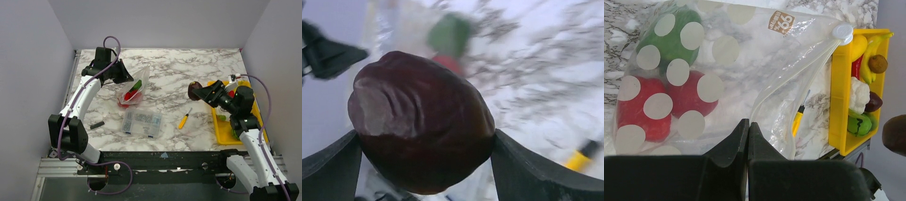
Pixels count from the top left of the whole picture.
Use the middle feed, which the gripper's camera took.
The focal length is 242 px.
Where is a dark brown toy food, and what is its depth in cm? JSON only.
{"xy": [421, 118], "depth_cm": 11.2}
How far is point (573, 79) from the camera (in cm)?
31.9
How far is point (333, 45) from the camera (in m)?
0.410
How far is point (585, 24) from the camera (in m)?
0.316
